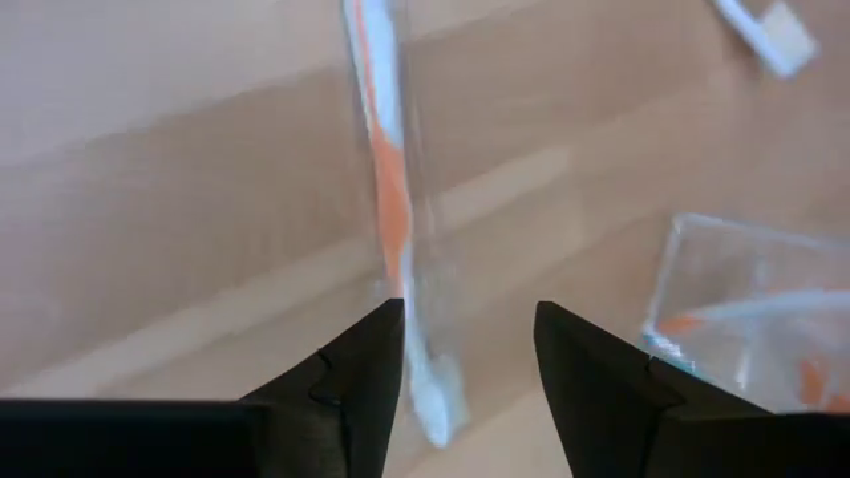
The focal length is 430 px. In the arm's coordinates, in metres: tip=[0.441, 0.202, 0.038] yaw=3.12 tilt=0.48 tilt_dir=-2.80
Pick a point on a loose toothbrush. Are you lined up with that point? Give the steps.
Loose toothbrush: at (392, 199)
Spot straight below the gripper: (410, 282)
Offset right in the picture ≈ -0.007 m
Offset up in the picture ≈ 0.028 m
Picture right, in the arm's axes = (cos(yaw), sin(yaw)) = (cos(3.12), sin(3.12)) = (-1.000, 0.022)
Picture up, in the arm's axes = (-sin(yaw), cos(yaw)) = (-0.022, -1.000)
Move = offset right × picture right + offset up × picture up = -0.007 × (-1.000, 0.022) + 0.028 × (-0.022, -1.000) = (0.006, -0.028) m
Target = tip + move = (0.441, 0.202) + (0.006, -0.028) = (0.447, 0.174) m
Length of the move = √(0.006² + (-0.028)²) = 0.029 m
Lined up (within 0.02 m)? 0.029 ≥ 0.02, so no
